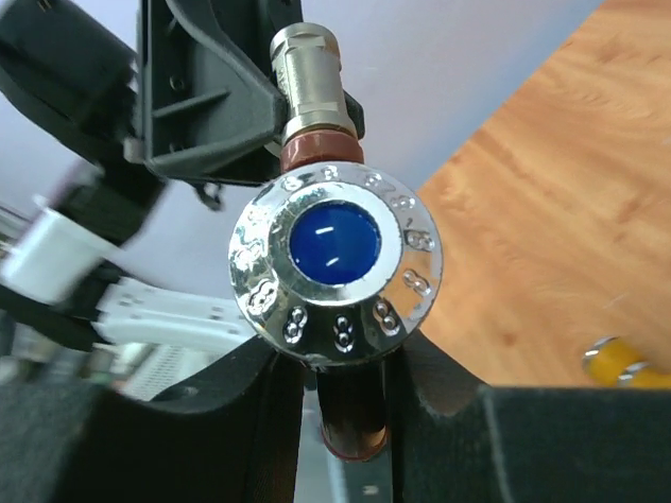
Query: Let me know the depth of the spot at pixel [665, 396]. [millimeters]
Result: 33
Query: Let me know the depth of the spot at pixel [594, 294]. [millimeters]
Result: 398
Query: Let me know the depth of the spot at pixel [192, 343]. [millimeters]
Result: 507
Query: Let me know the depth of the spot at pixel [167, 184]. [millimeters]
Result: 342
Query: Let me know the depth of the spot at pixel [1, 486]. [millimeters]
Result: 32
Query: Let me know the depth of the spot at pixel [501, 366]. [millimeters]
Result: 436
